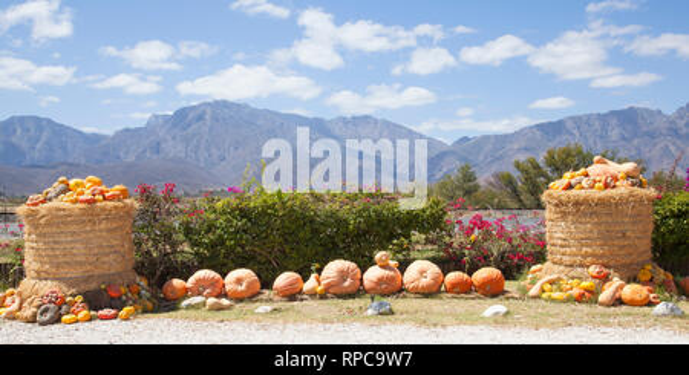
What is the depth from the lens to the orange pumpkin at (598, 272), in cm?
742.2
